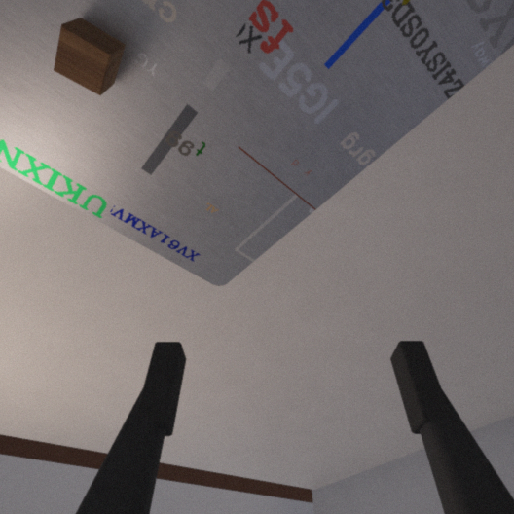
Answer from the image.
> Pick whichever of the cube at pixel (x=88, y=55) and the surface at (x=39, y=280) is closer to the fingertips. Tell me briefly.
The cube at pixel (x=88, y=55) is nearest.
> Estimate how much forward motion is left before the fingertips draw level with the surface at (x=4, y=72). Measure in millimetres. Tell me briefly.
Looks like 201 mm.
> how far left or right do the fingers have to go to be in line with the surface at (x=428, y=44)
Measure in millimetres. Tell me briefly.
Roughly 105 mm right.
